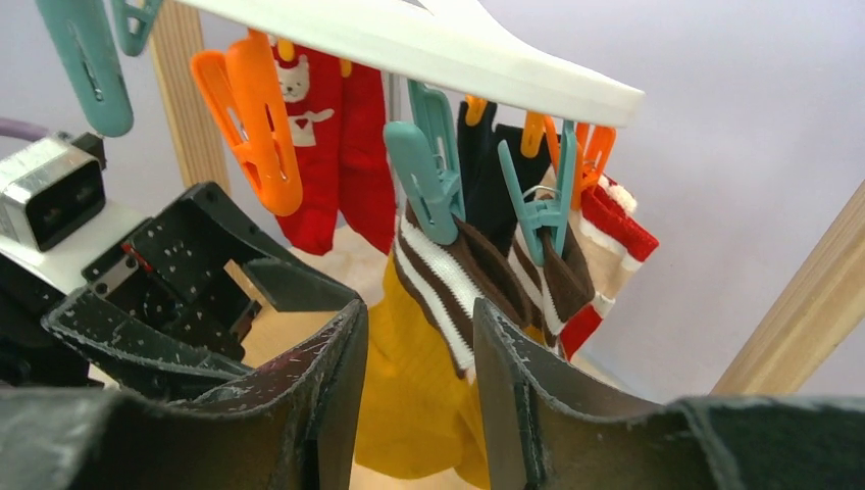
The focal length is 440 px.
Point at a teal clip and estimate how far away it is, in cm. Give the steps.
Pixel: (77, 50)
Edge pixels: (66, 73), (116, 52)
Apparent size = √((116 − 66)² + (73 − 52)²) = 54 px
Actual size ≈ 1.9 cm
Depth = focal length × actual size ÷ apparent size = 440 × 1.9 ÷ 54 = 15.5 cm
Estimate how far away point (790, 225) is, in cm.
40.7
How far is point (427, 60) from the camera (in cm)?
11.7
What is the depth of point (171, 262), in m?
0.251
